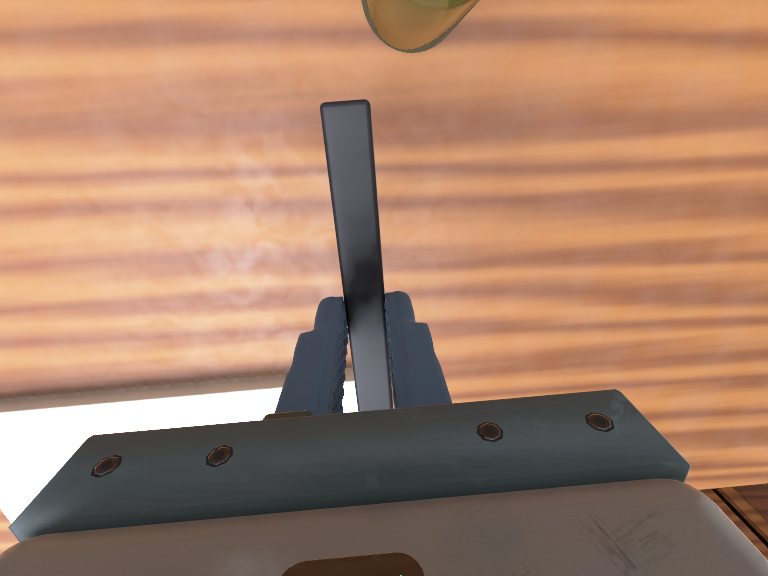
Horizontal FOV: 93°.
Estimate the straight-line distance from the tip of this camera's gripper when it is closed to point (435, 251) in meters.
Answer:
0.195

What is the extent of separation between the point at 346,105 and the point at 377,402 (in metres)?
0.133

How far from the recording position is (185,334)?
36.7 cm

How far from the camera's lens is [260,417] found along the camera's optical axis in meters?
0.383

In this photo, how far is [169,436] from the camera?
7.3cm

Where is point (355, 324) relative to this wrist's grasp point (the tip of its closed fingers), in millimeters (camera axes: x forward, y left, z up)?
(-1, 5, -5)

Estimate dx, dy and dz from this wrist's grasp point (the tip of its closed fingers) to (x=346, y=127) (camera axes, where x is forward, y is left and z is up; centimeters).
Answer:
(-3.4, 0.5, 6.9)

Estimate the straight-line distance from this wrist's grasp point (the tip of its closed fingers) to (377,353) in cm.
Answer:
2.1

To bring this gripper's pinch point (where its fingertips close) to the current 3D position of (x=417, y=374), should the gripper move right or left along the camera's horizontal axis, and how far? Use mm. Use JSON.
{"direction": "right", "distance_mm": 18}

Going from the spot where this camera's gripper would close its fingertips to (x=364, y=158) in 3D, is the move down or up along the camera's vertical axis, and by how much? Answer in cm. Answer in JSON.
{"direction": "up", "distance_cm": 5.9}

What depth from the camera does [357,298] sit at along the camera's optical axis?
0.516 ft

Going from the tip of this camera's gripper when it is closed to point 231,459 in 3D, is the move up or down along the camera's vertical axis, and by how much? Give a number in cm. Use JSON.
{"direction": "down", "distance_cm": 2.0}

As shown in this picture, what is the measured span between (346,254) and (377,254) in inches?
0.50

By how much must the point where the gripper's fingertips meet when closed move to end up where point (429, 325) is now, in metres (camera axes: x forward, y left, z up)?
(0.213, -0.055, -0.027)

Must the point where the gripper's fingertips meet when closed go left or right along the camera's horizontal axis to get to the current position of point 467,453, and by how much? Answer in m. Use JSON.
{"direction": "right", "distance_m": 0.023}

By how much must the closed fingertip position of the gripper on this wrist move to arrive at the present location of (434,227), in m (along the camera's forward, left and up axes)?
(0.171, -0.055, 0.067)

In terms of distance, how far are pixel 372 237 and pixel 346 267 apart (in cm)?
1.7

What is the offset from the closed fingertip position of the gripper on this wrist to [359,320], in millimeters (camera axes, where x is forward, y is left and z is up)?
(-1, 3, -3)

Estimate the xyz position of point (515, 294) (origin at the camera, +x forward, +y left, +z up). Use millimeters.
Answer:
(367, -133, -7)

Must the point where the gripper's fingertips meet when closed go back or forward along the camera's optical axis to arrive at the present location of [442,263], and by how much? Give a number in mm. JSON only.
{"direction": "forward", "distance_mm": 186}
